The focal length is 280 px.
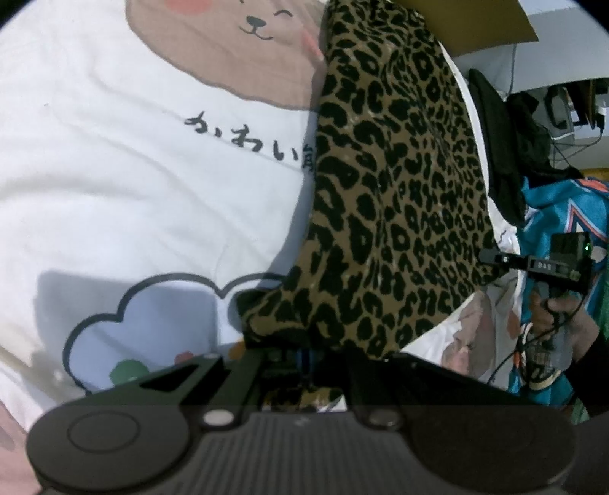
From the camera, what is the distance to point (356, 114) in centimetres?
16.8

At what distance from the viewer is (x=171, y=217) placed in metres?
0.113

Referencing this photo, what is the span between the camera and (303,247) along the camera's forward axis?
0.146 meters

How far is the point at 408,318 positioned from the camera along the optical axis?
21.1cm

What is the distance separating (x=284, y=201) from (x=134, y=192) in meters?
0.082

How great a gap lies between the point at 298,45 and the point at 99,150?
158 millimetres

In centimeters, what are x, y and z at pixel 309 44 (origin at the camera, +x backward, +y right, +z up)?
(-16.1, 0.2, 17.3)

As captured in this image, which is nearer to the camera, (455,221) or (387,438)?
(387,438)

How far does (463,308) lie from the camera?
0.980 ft

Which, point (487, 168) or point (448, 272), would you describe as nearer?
point (448, 272)

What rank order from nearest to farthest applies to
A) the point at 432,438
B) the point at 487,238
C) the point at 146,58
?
1. the point at 432,438
2. the point at 146,58
3. the point at 487,238

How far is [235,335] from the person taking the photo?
5.15 inches

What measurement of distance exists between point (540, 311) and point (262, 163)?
426 millimetres

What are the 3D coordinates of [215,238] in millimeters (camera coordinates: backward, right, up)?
(-127, -44, 14)

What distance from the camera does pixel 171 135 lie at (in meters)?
0.111

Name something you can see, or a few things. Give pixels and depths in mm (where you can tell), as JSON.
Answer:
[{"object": "white bedsheet", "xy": [133, 183], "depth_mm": 102}, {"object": "teal garment", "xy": [552, 213]}]

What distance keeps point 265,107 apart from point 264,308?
116 mm

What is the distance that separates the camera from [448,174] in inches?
10.28
